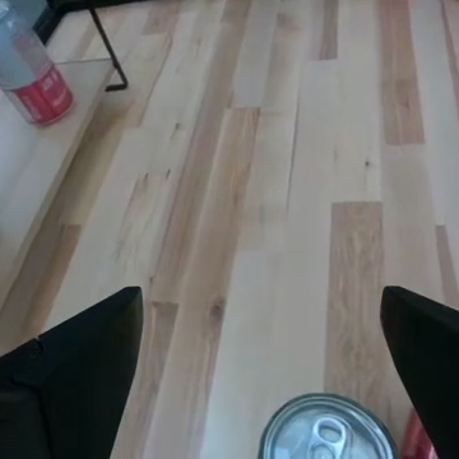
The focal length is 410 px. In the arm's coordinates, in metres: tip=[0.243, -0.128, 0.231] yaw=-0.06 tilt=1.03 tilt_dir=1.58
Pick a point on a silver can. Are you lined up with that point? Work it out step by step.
Silver can: at (320, 427)
Going straight down, the gripper lands at: (276, 420)
Offset right in the image ~ 0.019 m
Offset up in the image ~ -0.006 m
Image right, in the arm's axes = (cos(yaw), sin(yaw)) = (cos(-0.06), sin(-0.06)) = (0.998, -0.060)
Image up, in the arm's axes = (-sin(yaw), cos(yaw)) = (0.060, 0.998)
Move = offset right * image right + offset up * image up = 0.019 * (0.998, -0.060) + (-0.006) * (0.060, 0.998) = (0.019, -0.007) m
New position = tip + move = (0.243, -0.128) + (0.019, -0.007) = (0.262, -0.135) m
Distance to move = sqrt(0.019**2 + (-0.007)**2) = 0.02025 m
Lined up (within 0.02 m)? 0.02025 >= 0.02, so no
